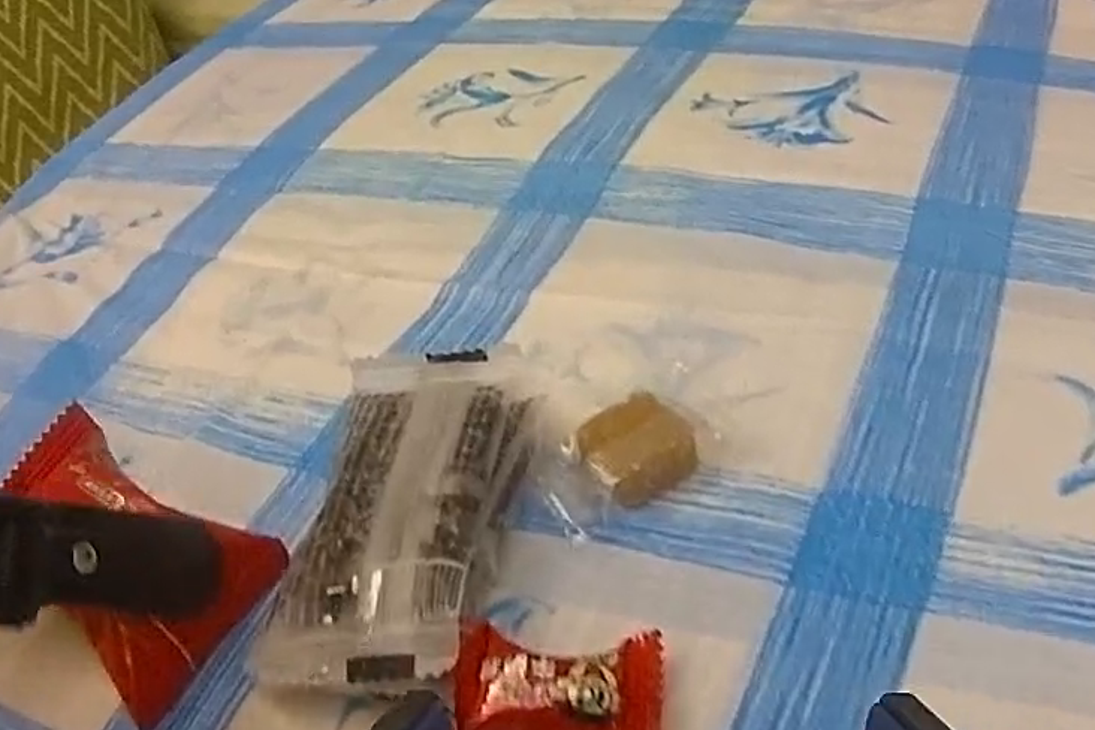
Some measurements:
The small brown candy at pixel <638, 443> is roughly 2cm across.
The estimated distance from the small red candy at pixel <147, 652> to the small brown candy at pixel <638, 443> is 11cm.
